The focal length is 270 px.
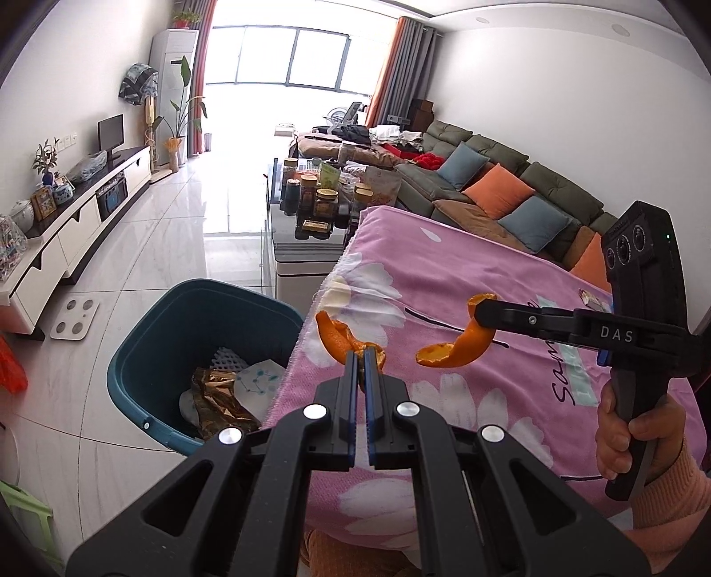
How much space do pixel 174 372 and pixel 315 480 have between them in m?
0.244

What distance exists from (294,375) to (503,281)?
1.010 feet

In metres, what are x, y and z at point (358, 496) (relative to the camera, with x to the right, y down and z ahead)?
(0.000, 0.123, 0.125)

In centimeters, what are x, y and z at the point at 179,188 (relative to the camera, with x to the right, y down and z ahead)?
(-160.7, -86.8, 193.8)

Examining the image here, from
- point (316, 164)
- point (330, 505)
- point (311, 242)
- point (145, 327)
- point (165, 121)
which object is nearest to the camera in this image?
point (330, 505)

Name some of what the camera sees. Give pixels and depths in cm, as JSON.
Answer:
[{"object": "teal bin", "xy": [178, 310], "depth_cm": 26.7}, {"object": "orange peel", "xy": [340, 340], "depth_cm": 14.9}]

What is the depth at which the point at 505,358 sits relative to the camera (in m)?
0.234

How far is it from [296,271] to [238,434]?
75.4 centimetres

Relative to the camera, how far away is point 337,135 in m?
2.679

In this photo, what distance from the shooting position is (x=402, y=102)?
2982 millimetres

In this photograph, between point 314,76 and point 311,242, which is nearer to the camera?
point 311,242

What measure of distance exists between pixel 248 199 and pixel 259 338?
1.963 m

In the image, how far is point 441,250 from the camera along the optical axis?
37.2 centimetres

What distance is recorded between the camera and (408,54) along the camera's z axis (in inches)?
99.60

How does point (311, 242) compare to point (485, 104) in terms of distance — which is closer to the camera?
point (311, 242)

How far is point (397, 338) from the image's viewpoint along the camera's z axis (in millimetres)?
224

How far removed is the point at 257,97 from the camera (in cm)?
348.3

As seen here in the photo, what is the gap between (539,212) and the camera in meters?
1.390
